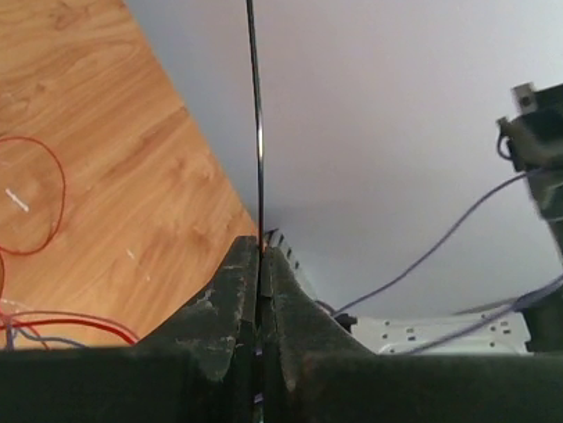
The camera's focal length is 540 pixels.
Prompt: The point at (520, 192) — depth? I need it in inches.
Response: 32.9

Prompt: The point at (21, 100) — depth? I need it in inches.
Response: 19.6

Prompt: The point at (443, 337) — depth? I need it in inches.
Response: 23.7

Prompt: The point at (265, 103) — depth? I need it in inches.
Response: 32.9

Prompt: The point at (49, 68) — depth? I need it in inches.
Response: 21.5

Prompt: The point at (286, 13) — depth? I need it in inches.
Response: 30.1

